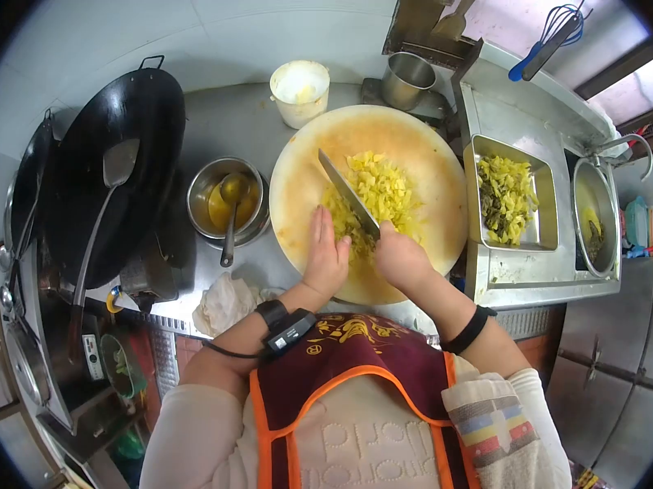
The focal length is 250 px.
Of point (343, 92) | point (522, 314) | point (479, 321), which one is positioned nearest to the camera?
point (479, 321)

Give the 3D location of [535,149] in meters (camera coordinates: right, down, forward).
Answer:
(0.507, -0.239, 0.420)

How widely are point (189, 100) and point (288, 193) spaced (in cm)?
41.8

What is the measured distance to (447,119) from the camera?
517 mm

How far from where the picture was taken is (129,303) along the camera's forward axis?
0.498 meters

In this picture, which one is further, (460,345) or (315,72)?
(315,72)

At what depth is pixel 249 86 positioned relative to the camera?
0.519 meters

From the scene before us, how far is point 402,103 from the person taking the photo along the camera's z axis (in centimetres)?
46.9

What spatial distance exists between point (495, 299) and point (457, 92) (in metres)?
0.447

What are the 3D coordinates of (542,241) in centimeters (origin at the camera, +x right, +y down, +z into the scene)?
(46.6, -1.1, 39.2)

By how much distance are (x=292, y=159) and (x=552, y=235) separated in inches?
22.13

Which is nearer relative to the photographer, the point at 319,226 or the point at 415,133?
the point at 319,226

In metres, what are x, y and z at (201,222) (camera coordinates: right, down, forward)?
(-0.257, -0.047, 0.466)

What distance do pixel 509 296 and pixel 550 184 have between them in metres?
0.272

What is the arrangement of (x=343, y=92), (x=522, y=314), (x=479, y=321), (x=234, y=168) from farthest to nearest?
(x=522, y=314)
(x=343, y=92)
(x=234, y=168)
(x=479, y=321)

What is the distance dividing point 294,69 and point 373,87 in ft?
0.609

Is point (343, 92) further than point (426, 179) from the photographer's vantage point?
Yes

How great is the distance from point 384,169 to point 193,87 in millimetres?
545

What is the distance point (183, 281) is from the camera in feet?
1.663

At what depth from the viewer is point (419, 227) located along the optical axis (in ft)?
1.462

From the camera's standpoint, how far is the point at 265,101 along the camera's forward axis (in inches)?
20.60

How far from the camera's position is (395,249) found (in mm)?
333

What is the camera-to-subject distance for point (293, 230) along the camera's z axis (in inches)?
17.21
